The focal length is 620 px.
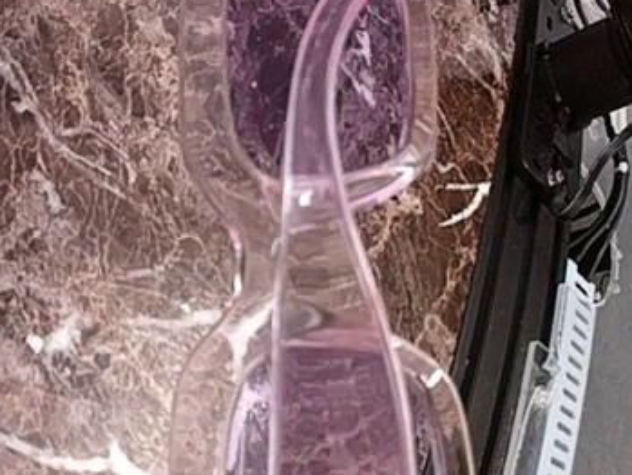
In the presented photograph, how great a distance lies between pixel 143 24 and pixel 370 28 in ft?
0.507

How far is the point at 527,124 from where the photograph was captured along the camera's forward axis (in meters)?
0.374

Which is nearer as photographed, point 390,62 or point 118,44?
point 390,62

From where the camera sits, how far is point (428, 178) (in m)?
0.312

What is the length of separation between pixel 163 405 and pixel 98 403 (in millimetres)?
23

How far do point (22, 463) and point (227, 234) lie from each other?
0.110 m

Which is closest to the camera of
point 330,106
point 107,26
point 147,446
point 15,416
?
point 330,106

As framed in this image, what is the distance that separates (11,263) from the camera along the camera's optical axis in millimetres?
178

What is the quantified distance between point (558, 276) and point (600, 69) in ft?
0.452

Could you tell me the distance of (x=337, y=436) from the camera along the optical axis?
0.081m

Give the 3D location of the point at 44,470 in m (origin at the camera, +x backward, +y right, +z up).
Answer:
(-0.169, -0.082, -0.072)

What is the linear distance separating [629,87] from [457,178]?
0.481 feet

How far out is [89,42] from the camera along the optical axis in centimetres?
20.9

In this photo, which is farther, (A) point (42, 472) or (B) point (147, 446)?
(B) point (147, 446)

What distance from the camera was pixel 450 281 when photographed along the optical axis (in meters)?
0.306

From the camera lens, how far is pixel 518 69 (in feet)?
1.320

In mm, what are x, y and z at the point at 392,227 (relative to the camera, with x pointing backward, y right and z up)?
(-287, 35, 5)

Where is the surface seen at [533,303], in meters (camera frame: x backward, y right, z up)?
(-0.349, 0.127, -0.040)

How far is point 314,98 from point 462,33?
31.0 centimetres

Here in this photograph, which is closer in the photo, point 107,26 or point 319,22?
point 319,22

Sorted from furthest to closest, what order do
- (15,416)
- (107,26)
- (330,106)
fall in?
1. (107,26)
2. (15,416)
3. (330,106)

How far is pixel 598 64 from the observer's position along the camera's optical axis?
0.369m

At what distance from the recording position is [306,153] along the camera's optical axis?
3.64 inches
